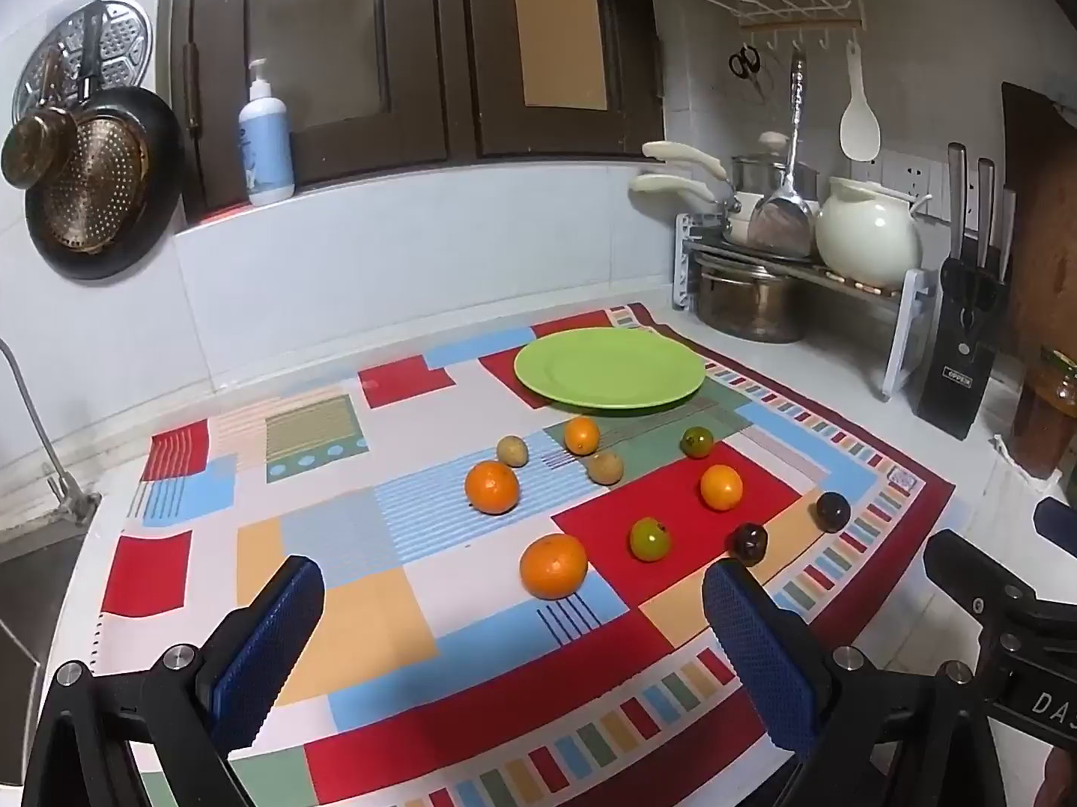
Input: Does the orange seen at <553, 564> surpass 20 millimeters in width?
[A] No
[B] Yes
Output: B
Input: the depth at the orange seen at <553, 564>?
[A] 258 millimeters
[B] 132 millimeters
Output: A
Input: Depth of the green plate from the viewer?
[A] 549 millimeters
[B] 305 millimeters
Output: A
